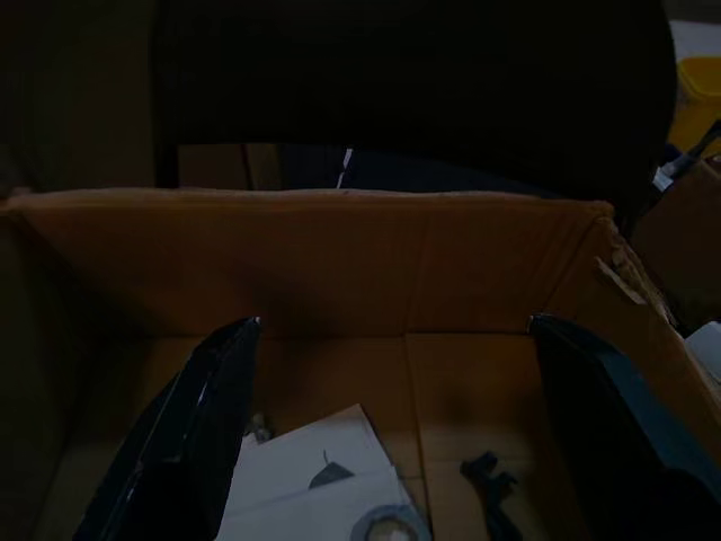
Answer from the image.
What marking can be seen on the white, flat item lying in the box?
A dark grey, roughly triangular shape
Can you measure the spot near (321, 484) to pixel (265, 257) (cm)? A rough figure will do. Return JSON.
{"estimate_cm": 17}
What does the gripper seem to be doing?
It seems to be reaching into a cardboard box, perhaps to pick up something inside.
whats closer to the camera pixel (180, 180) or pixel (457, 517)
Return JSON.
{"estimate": "pixel (457, 517)"}
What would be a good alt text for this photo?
A dim view of two dark gripper fingers over an open cardboard box with a few small items inside.
